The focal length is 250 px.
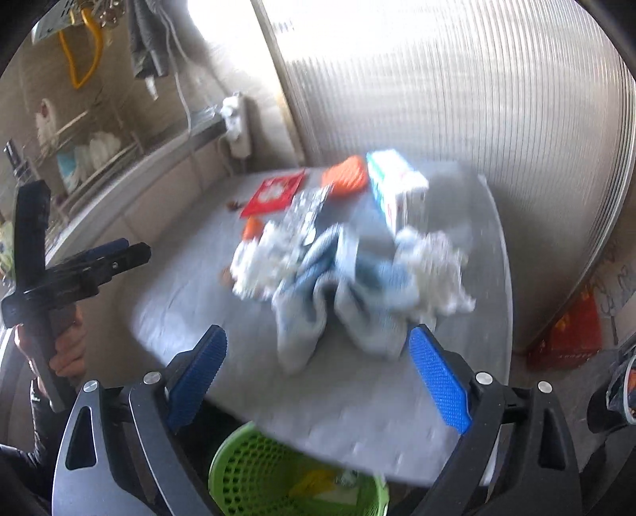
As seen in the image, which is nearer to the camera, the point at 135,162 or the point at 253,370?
the point at 253,370

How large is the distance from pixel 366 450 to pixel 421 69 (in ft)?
1.632

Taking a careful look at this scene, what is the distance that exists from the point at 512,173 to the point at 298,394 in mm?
498

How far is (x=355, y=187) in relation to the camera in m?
0.329

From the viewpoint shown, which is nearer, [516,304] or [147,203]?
[147,203]

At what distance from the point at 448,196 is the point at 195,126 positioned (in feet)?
1.800

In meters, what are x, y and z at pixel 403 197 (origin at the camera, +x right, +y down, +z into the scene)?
(0.083, -0.062, 0.221)

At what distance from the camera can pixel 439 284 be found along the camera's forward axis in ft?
0.600

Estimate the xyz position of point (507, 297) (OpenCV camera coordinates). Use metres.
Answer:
(0.191, 0.036, 0.190)

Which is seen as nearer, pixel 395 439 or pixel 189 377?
pixel 189 377

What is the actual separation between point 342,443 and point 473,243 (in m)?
0.232

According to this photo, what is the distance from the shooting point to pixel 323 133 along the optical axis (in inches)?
17.99

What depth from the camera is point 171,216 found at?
0.462m

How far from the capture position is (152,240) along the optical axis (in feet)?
1.412

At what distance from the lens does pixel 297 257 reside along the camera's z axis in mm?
260

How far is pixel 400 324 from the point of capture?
18.3 cm

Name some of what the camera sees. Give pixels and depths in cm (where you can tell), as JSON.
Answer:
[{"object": "light blue cloth", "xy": [346, 302], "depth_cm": 19.4}, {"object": "green perforated basket", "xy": [247, 468]}]

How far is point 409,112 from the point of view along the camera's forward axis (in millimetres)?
357
